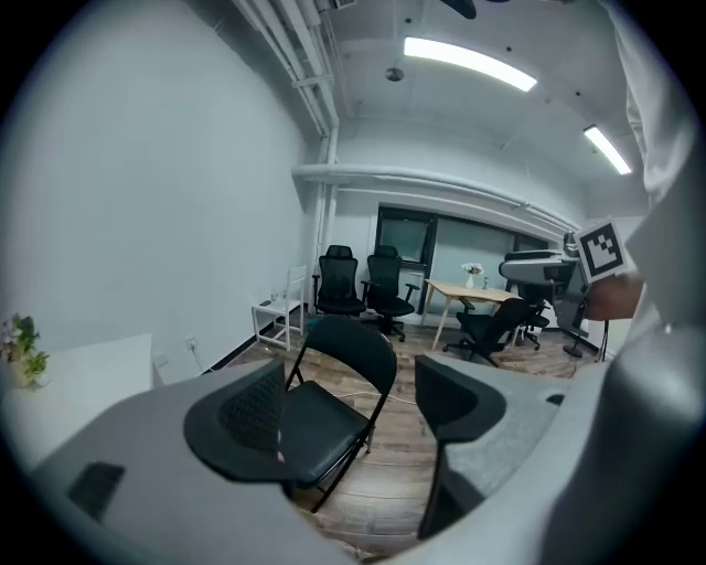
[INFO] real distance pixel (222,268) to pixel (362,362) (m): 1.27
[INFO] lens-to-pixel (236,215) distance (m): 1.19
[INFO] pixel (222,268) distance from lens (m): 1.13
